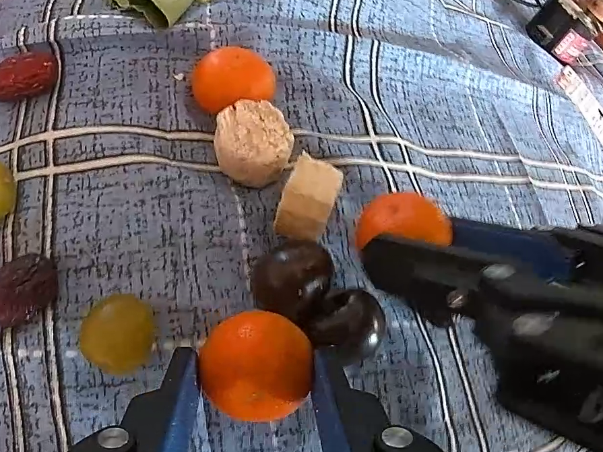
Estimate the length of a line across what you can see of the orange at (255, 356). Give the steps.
Physical size ≈ 3.2 cm
Edges: (255, 310), (255, 421)
Apparent size = 421 - 310 = 111 px
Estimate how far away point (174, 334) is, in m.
0.133
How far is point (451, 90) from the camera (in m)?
0.209
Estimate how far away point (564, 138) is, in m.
0.234
